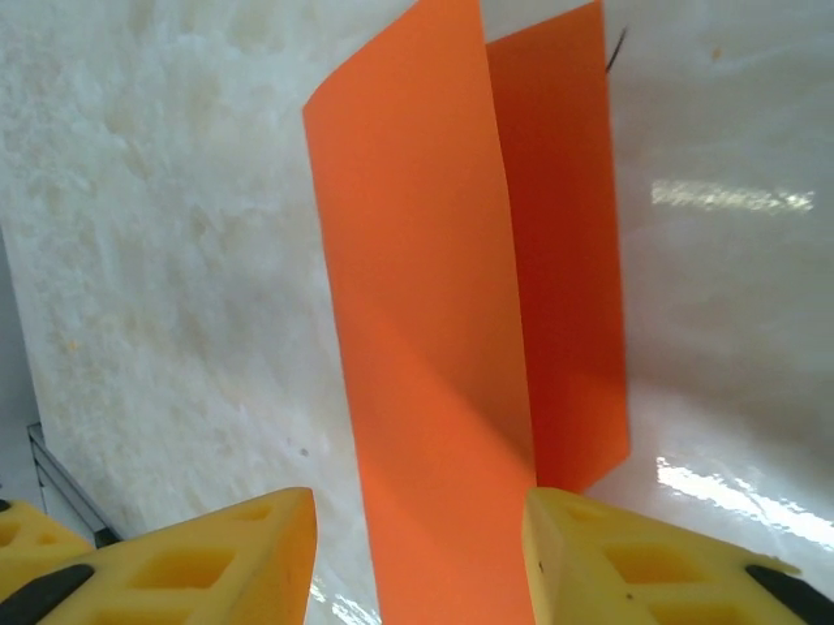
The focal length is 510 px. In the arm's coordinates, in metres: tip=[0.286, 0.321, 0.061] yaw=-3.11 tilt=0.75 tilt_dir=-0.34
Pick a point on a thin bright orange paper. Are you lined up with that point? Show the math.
Thin bright orange paper: pixel (461, 322)
Spot straight below the gripper: (521, 443)
Offset right in the picture ~ -0.017 m
Offset up in the picture ~ 0.027 m
Picture right, in the arm's axes = (cos(yaw), sin(yaw)) = (cos(-3.11), sin(-3.11)) = (-1.000, -0.032)
Picture up, in the arm's axes = (-sin(yaw), cos(yaw)) = (0.032, -1.000)
Move = offset right * picture right + offset up * picture up = -0.017 * (-1.000, -0.032) + 0.027 * (0.032, -1.000) = (0.018, -0.026) m
Goal = tip + move = (0.286, 0.321) + (0.018, -0.026) = (0.304, 0.295) m
Distance to move = sqrt(0.018**2 + (-0.026)**2) = 0.032 m
Lined up (within 0.02 m)? 0.032 >= 0.02, so no
